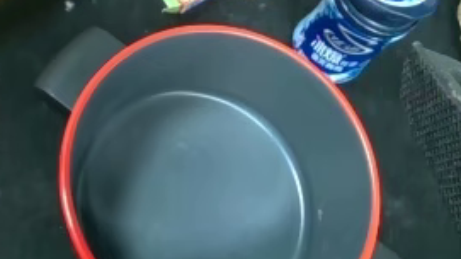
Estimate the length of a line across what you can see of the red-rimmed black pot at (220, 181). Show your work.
True size ≈ 14.3 cm
Edges: (60, 195), (377, 180)
Apparent size = √((377 − 60)² + (195 − 180)²) = 317 px
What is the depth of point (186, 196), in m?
0.302
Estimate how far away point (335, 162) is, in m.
0.279
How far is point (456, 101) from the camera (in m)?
0.105
